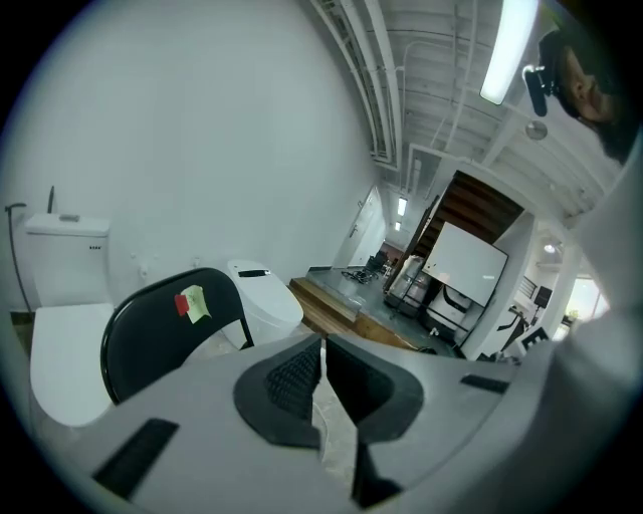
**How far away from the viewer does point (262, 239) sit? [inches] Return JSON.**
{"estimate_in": 54.8}

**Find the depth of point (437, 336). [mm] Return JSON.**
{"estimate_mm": 2090}

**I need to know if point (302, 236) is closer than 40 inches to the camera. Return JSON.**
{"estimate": false}

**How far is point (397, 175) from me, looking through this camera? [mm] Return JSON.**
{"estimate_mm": 2868}

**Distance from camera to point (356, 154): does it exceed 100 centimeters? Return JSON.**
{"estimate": true}

